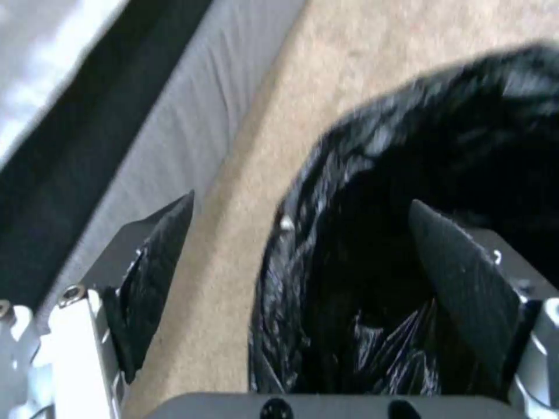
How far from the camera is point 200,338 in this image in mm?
400

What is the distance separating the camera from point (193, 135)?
400 mm

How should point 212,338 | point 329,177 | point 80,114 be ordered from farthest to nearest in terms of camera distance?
point 212,338 > point 80,114 > point 329,177

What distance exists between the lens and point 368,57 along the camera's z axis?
575 mm

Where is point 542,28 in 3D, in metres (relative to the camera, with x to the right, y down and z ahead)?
(0.514, -0.264, 0.550)

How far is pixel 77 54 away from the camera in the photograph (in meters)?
0.202

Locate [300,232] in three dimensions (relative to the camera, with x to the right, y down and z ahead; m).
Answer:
(0.011, 0.009, 0.152)

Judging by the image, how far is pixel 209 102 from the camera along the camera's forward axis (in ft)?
1.374

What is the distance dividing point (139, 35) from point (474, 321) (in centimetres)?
31.7

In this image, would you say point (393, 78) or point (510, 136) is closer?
point (510, 136)

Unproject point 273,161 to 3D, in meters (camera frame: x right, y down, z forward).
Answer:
(-0.009, -0.063, 0.501)

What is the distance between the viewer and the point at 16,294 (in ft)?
0.736

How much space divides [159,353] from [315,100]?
0.418 meters

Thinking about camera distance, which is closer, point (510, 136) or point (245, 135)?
point (510, 136)

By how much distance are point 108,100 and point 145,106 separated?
4.8 centimetres

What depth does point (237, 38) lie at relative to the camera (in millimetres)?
442

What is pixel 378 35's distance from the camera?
23.53 inches

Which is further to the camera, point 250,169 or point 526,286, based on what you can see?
point 250,169

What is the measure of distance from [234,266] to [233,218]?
0.063 m

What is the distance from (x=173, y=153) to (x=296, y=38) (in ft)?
1.248

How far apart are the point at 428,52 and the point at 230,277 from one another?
0.504 metres

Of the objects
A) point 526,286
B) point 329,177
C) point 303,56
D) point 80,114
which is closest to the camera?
point 526,286

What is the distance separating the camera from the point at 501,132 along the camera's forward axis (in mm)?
167
